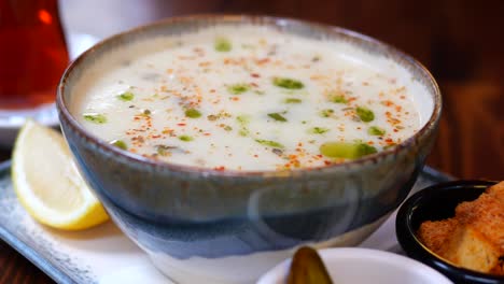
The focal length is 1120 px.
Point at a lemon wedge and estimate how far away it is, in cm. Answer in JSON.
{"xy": [52, 181], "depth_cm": 48.0}
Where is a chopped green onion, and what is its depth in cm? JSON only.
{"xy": [346, 150], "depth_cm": 40.7}
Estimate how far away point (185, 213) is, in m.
0.375
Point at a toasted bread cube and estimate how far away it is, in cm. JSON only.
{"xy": [471, 250], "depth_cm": 38.7}
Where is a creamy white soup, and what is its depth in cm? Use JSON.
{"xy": [249, 100], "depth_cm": 45.1}
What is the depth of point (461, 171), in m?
0.548
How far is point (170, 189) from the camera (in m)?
0.369
